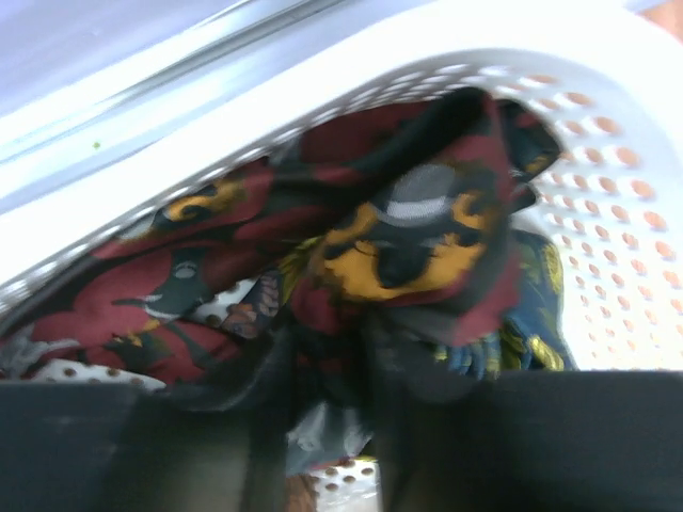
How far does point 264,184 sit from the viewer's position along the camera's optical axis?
0.12m

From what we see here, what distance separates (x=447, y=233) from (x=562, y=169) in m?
0.07

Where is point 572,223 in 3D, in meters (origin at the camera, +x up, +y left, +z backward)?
(0.013, -0.088, -0.160)

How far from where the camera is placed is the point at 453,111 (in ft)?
0.40

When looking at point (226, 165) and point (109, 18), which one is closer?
point (226, 165)

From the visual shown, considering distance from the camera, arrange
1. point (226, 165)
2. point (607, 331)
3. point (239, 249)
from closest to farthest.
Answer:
point (226, 165) → point (239, 249) → point (607, 331)

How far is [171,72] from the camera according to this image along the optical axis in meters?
0.17

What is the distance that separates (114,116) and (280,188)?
3.71 inches

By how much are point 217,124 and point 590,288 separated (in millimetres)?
161

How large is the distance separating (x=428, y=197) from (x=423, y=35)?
3.9cm

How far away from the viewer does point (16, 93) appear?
164mm

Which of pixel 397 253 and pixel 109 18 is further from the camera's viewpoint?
pixel 109 18

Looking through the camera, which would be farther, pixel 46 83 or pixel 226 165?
pixel 46 83

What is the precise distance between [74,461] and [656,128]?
0.13 m

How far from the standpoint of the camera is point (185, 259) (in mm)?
155

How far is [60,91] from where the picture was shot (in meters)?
0.17

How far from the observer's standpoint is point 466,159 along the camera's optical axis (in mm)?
112

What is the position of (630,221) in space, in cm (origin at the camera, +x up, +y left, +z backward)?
(1.2, -9.1, -13.2)

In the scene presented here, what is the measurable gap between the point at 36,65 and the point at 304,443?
17.2cm

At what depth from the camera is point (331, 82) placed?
0.292ft

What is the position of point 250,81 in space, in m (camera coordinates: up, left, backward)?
(0.071, 0.037, -0.168)

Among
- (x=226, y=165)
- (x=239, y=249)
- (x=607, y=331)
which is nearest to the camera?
(x=226, y=165)

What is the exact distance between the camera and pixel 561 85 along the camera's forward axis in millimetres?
106
